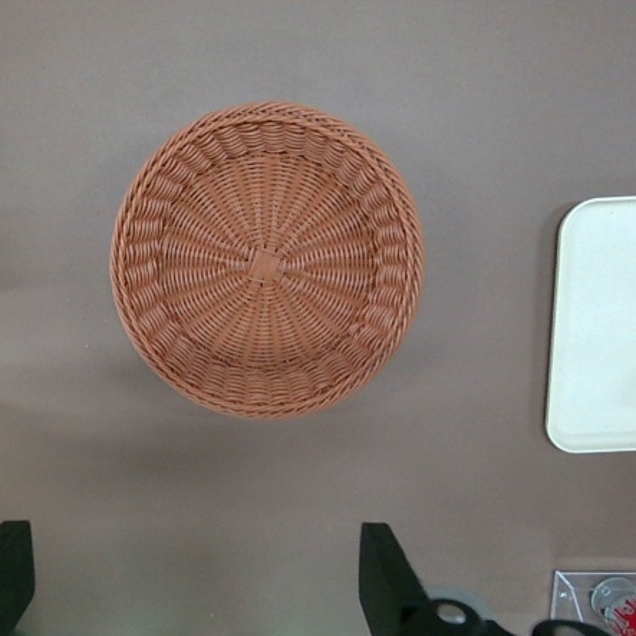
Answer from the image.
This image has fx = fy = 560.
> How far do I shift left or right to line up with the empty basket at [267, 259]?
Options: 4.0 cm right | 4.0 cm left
4.0 cm right
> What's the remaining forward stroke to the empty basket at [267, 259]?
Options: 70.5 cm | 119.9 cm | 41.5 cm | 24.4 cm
41.5 cm
